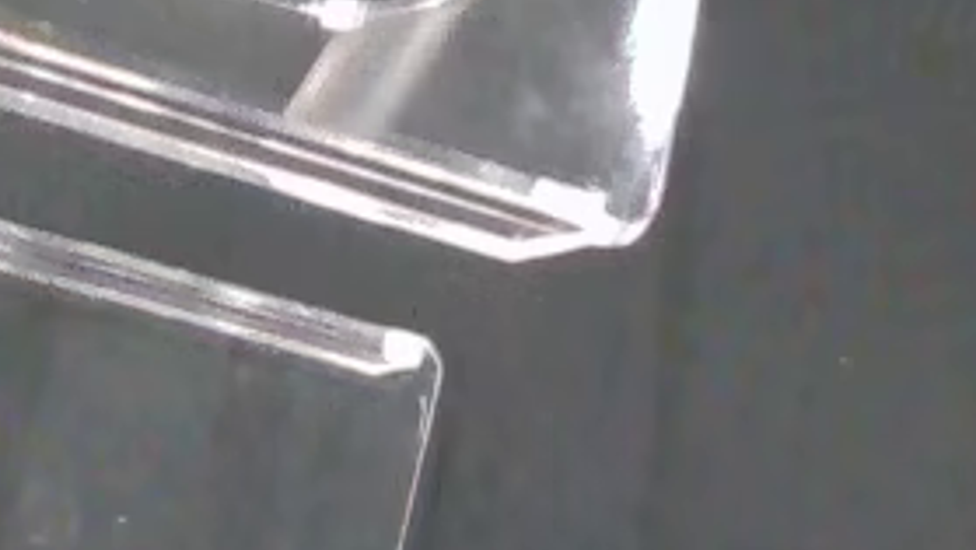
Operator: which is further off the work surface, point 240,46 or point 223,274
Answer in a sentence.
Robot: The one that's higher is point 240,46.
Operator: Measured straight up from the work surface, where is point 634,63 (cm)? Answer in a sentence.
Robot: Relative to the work surface, the height of point 634,63 is 18.8 cm.
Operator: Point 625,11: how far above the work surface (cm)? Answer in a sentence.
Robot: Measured up from the work surface, point 625,11 is at 18.9 cm.
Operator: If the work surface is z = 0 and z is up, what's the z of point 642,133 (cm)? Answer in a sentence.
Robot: Point 642,133 is 18.8 cm above the work surface.
